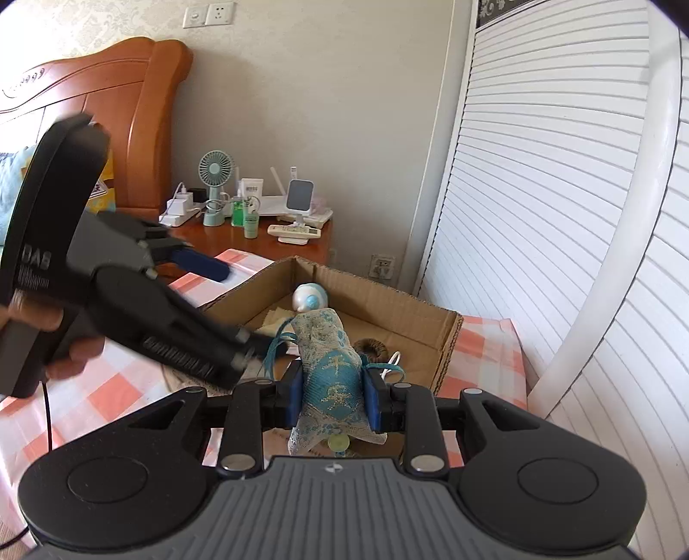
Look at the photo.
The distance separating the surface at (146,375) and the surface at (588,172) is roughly 24.7 inches.
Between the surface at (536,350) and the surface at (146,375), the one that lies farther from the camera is the surface at (536,350).
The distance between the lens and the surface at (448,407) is 3.5 inches.
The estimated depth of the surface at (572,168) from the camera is 13.6 inches.
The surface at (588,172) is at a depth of 12.2 inches.
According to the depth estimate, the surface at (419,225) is 40.8 inches from the camera.
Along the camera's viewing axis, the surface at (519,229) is 19.9 inches out.
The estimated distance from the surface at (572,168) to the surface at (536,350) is 11.1 inches.
